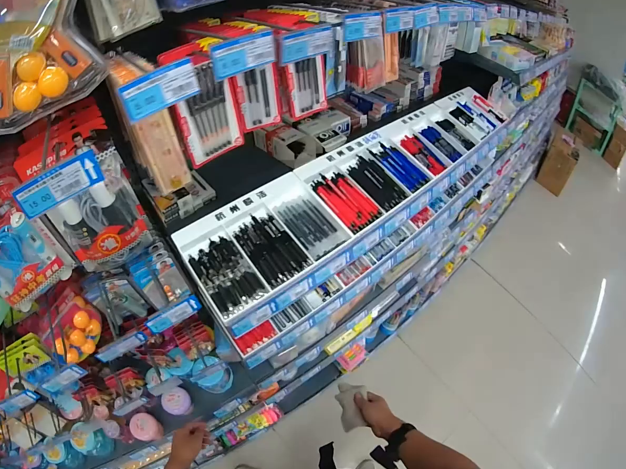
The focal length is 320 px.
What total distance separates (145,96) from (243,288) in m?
0.393

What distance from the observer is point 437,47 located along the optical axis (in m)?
0.715

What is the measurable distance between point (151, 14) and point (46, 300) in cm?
58.0

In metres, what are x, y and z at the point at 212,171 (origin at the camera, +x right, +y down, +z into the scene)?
(-0.258, -0.165, 0.794)

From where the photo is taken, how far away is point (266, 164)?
88.1 centimetres

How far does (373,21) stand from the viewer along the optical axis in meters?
0.393

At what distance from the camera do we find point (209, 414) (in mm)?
835

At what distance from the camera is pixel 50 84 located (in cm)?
24.6

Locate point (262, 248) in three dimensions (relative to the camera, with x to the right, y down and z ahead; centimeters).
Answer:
(-9.5, 2.6, 60.2)

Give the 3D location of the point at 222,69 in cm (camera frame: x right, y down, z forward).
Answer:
(-9.0, -17.5, 29.9)

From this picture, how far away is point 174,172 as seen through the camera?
1.510 ft

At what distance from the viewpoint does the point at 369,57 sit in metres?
0.602

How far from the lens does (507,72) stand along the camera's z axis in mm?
963

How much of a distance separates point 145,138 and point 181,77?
0.166m

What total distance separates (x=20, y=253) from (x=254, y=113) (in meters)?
0.474

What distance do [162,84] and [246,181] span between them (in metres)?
0.550

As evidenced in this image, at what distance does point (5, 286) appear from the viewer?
1.131ft

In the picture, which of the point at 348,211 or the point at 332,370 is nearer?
the point at 348,211

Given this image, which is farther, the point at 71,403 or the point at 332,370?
the point at 332,370

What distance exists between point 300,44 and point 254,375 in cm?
87.0
